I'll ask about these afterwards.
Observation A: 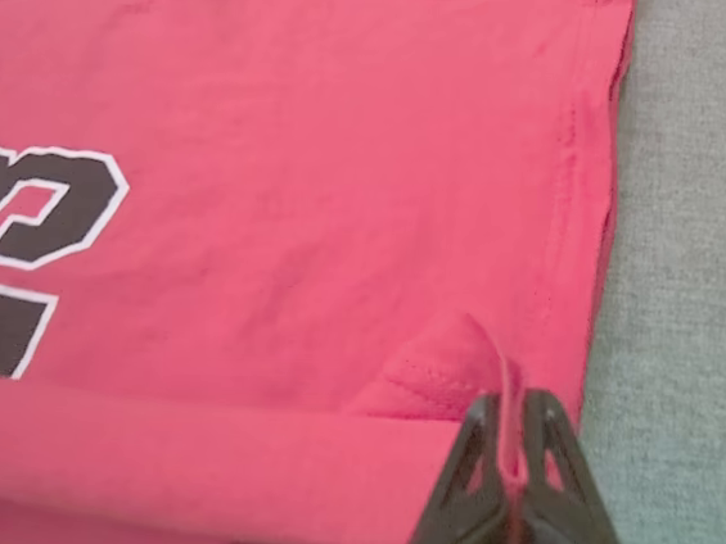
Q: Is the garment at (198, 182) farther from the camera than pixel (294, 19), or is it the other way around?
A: Pixel (294, 19)
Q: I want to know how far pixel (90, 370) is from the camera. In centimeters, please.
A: 17.2 centimeters
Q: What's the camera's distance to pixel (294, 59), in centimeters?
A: 23.3 centimeters
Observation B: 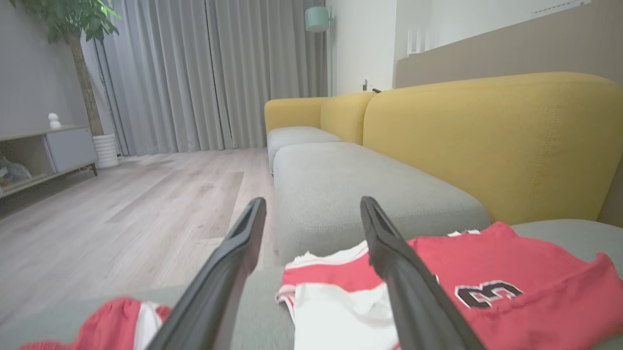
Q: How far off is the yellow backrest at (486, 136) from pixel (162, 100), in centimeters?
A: 362.4 centimeters
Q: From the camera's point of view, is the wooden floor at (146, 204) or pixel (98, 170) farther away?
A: Pixel (98, 170)
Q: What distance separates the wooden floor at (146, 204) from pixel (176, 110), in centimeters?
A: 211.4 centimeters
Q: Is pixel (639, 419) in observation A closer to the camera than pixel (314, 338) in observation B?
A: Yes
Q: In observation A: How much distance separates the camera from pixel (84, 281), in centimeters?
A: 18.7 centimeters
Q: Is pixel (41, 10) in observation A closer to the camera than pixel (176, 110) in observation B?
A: Yes
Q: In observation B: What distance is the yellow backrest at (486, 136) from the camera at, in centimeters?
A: 67.9 centimeters
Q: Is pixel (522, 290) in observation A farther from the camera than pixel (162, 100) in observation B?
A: No
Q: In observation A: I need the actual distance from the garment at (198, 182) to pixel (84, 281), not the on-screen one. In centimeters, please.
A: 4.1 centimeters
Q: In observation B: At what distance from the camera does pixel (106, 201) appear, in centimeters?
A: 163.1 centimeters
